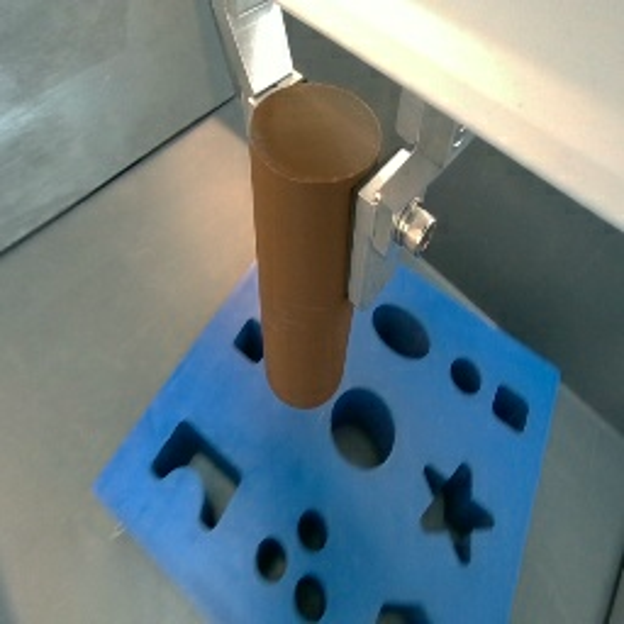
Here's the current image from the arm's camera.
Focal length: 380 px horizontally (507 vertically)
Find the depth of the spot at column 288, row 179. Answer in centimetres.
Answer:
approximately 10.5 centimeters
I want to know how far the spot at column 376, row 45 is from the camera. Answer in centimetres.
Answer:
approximately 8.3 centimeters
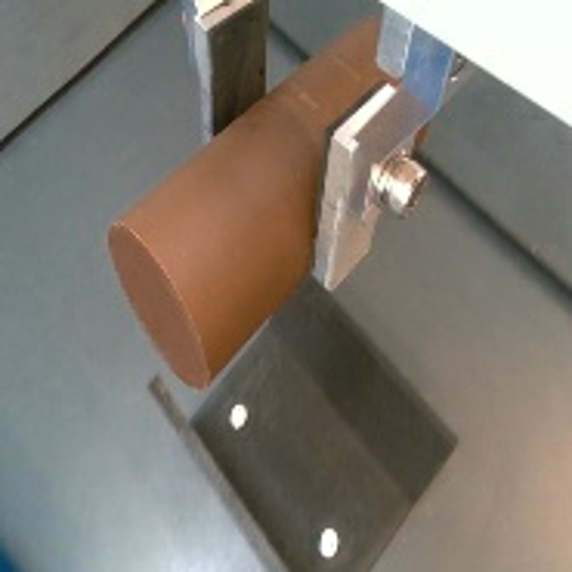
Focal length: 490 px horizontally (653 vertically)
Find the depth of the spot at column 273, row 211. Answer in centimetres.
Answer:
approximately 13.1 centimeters
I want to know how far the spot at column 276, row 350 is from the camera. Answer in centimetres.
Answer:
approximately 31.3 centimeters
